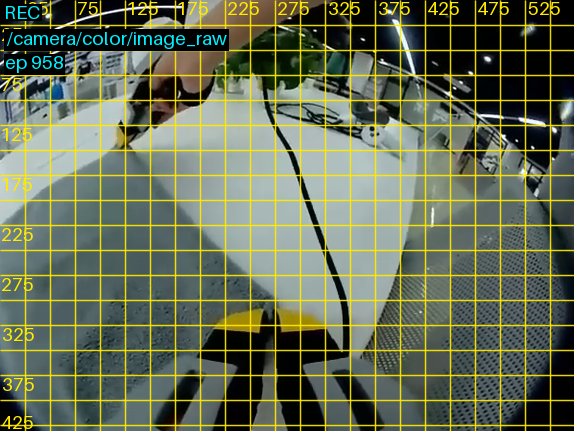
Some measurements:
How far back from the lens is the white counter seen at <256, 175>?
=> Around 25.8cm.
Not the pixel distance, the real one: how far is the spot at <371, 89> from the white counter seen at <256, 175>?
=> It comes to 679.8cm.
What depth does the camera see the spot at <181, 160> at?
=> Roughly 25.3cm from the viewpoint.
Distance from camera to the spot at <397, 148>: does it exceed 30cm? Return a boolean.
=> True
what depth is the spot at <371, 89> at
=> 512.3cm, roughly.
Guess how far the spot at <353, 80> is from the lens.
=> Roughly 502.3cm.
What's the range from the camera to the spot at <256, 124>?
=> Estimated at 41.6cm.
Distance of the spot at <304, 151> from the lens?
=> The camera is 35.4cm from the spot at <304, 151>.
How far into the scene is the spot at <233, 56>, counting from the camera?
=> 49.0cm from the camera.
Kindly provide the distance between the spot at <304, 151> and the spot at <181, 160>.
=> My estimate is 21.0cm.
